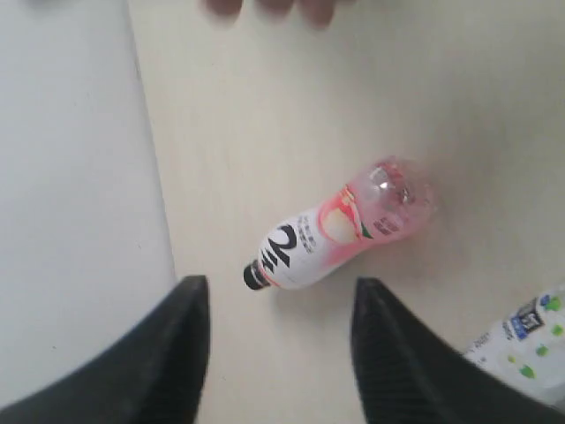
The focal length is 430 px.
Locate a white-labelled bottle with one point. (530, 339)
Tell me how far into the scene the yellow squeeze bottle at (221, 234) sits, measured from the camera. I can't see the yellow squeeze bottle here.
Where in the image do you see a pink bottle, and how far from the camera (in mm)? (340, 233), 361 mm
